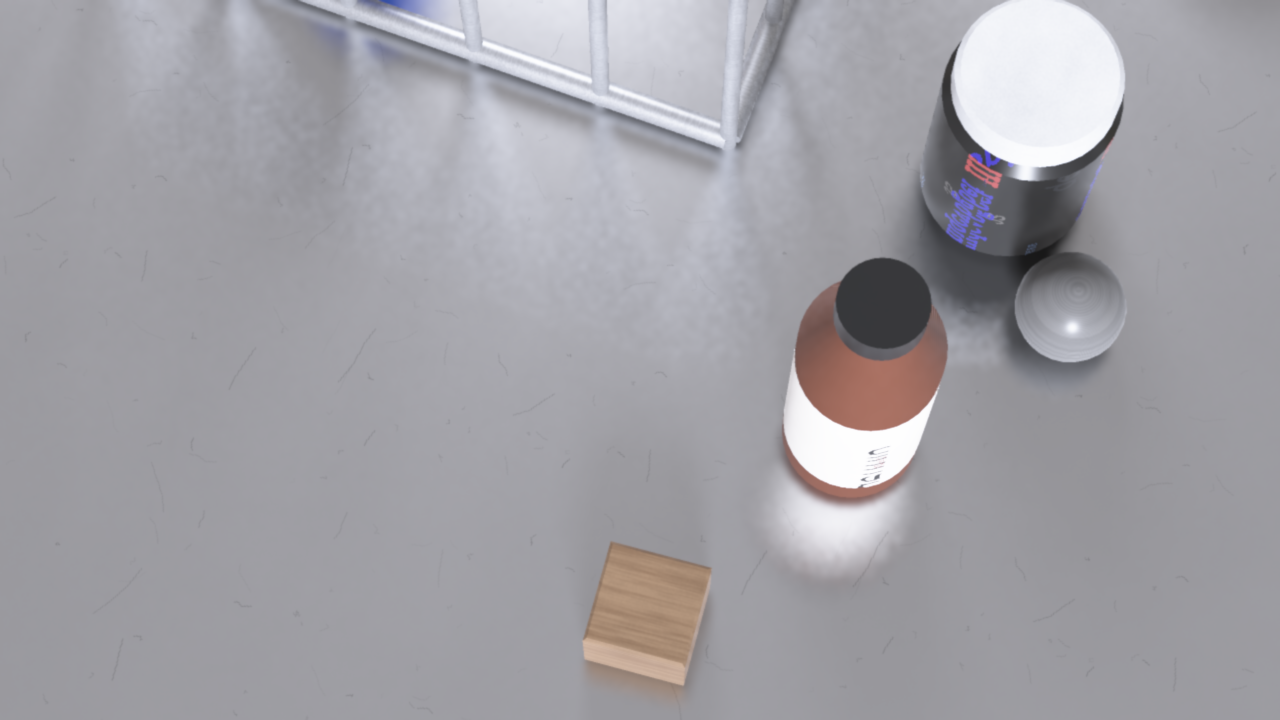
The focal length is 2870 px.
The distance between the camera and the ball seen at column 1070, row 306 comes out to 102 cm.
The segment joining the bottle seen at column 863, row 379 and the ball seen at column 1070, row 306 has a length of 13 cm.
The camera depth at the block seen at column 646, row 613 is 99 cm.
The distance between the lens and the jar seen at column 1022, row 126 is 96 cm.
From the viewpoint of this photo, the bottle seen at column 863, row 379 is 92 cm away.
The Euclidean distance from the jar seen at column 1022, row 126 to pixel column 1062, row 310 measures 8 cm.
